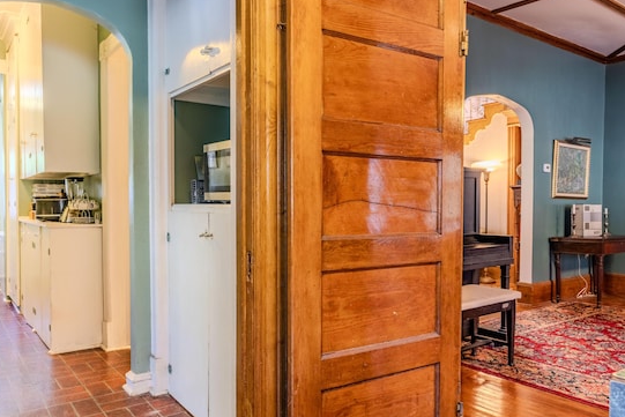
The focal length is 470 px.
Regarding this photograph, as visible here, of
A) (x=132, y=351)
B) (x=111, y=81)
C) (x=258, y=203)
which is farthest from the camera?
(x=111, y=81)

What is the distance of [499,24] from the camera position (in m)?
4.89

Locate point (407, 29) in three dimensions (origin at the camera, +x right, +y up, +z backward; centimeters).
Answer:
(35, 66, -174)

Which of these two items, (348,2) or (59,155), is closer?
(348,2)

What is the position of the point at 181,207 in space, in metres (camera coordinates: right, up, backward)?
(-0.76, 0.01, -2.77)

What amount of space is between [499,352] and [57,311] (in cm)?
354

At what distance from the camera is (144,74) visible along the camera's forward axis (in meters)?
3.02

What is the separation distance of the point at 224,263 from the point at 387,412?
3.38ft

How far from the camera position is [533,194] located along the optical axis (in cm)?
535

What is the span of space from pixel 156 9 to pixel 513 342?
10.6ft

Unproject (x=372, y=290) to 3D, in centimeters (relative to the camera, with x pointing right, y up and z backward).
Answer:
(21, -29, -166)

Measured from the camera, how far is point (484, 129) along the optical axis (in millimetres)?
7434

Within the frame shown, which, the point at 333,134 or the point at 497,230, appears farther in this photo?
the point at 497,230

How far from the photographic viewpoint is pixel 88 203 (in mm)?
4124

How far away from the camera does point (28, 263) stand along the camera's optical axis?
4427 mm

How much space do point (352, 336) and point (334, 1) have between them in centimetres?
113

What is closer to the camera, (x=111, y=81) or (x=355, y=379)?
(x=355, y=379)

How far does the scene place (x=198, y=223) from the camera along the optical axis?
8.42ft

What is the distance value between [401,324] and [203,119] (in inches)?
77.4

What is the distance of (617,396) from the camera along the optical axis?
626mm

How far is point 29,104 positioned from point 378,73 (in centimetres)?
395

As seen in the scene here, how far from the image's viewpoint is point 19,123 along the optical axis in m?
5.00

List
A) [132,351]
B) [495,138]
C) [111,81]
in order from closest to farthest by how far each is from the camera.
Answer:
[132,351], [111,81], [495,138]
